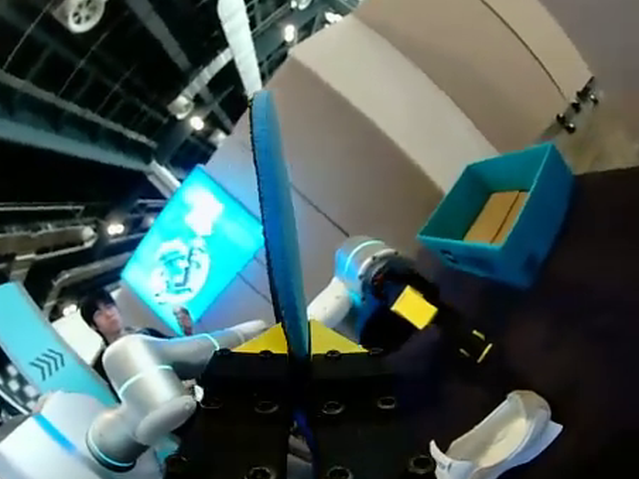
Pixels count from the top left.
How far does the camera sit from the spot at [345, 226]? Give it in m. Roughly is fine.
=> 2.09 m
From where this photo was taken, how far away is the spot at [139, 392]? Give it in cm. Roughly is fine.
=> 39 cm
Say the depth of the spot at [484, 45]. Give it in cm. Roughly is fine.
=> 160 cm
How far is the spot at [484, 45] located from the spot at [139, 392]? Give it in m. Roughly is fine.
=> 2.56 m
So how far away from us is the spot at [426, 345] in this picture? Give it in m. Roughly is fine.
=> 0.68 m
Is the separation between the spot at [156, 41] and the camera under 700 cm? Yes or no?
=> yes
